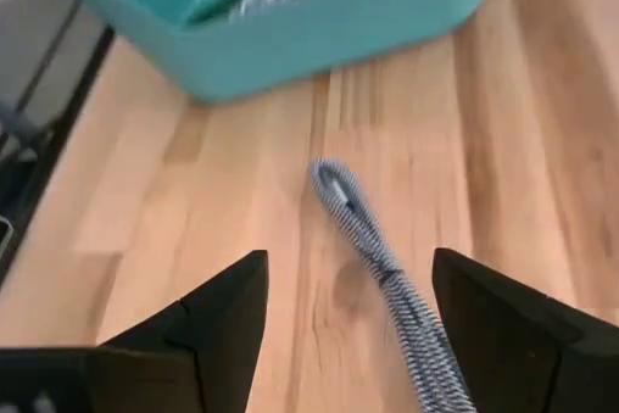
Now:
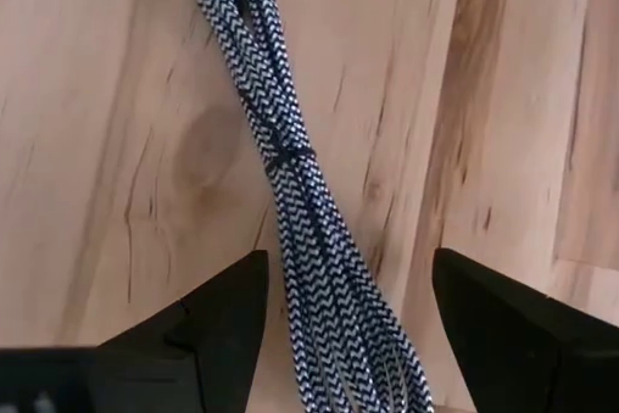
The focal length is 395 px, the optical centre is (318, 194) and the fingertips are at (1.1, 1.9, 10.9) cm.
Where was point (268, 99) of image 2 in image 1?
[373, 249]
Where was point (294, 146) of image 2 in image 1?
[392, 269]
